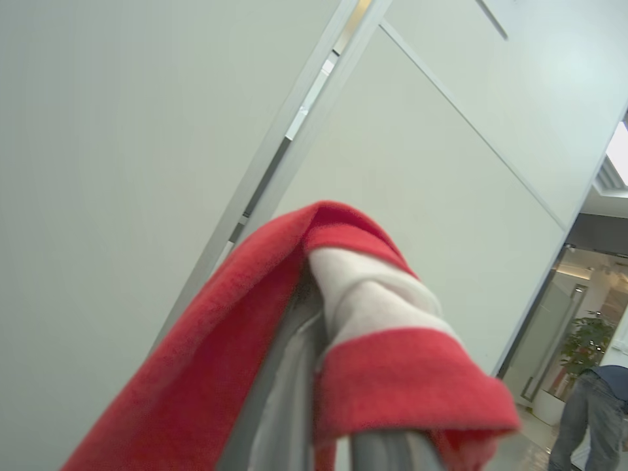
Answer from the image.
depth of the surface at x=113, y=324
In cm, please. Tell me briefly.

I'd estimate 56.1 cm.

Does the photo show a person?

Yes.

